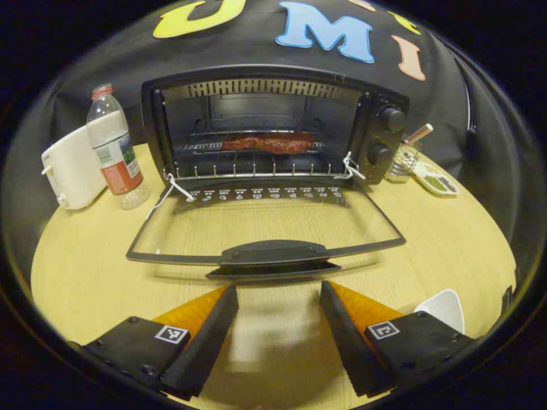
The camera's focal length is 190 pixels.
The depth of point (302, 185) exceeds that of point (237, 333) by 14 cm.
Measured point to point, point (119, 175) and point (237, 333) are 28 cm apart.
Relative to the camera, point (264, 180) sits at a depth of 25 cm.
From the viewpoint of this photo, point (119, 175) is 20 cm away.
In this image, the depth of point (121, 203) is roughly 23 cm.
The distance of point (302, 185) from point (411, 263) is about 20 cm.
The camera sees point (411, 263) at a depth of 18 cm.
